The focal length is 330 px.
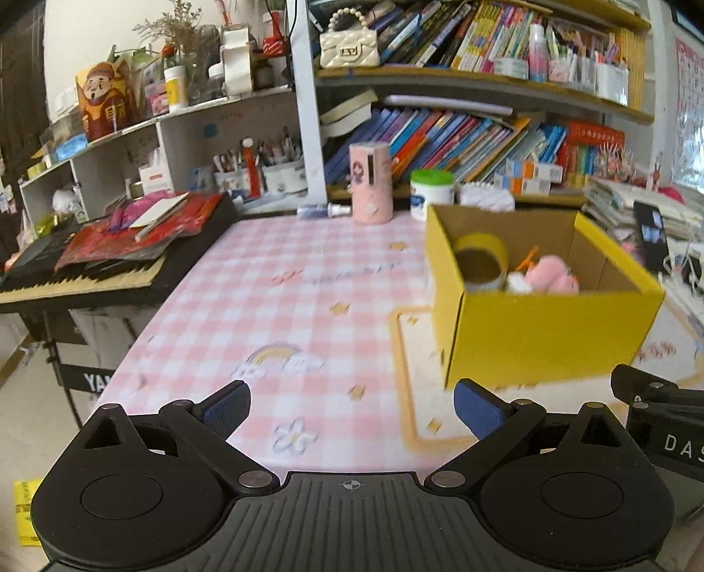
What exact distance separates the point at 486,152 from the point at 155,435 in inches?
33.71

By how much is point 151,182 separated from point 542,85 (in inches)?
42.24

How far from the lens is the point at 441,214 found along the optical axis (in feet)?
1.391

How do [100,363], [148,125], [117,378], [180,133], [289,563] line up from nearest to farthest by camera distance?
[289,563]
[117,378]
[148,125]
[180,133]
[100,363]

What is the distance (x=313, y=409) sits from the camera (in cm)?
31.0

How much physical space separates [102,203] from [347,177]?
0.881 meters

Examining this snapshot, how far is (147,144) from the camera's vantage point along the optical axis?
0.903 metres

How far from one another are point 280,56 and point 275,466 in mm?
846

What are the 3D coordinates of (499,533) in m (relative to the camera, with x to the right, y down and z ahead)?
(0.025, 0.039, 0.042)

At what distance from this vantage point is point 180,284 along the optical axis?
531 millimetres

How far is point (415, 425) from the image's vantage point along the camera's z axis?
0.941 feet

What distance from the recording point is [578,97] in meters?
0.544

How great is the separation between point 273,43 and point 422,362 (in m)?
0.791

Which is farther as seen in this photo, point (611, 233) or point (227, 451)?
point (611, 233)

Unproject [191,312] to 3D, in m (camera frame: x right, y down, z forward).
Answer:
(-0.247, 0.013, 0.458)

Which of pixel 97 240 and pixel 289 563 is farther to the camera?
pixel 97 240

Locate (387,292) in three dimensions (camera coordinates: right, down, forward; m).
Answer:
(0.048, -0.016, 0.464)

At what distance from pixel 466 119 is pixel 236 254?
616mm

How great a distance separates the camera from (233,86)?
52.7 centimetres

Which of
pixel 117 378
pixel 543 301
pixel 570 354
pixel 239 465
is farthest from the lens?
pixel 117 378

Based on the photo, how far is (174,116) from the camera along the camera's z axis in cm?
71.4

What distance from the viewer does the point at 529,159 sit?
710 millimetres

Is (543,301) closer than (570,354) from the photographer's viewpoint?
Yes
